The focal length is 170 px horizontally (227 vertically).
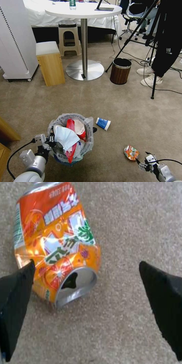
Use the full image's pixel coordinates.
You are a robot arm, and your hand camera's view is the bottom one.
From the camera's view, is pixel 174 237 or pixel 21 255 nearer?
pixel 21 255

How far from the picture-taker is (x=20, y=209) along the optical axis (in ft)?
0.54

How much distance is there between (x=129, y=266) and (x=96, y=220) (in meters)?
0.07

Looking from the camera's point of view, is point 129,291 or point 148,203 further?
point 148,203

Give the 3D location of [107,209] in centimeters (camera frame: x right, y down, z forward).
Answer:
(2.4, -7.1, 25.1)

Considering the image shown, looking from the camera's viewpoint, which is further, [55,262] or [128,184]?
[128,184]

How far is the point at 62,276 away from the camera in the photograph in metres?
0.16

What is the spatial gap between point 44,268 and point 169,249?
0.650 ft

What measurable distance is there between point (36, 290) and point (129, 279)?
127 mm

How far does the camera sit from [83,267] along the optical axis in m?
0.17

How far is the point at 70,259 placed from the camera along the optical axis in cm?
16.4

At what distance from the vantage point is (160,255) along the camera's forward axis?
25.9 cm

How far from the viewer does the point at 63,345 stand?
185 millimetres

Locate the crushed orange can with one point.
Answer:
(56, 241)

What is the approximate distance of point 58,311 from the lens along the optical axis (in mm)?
193

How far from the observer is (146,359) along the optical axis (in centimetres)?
21.2

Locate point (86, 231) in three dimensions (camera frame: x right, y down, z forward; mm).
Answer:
(-6, -36, 189)

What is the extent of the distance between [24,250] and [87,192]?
12.8 cm
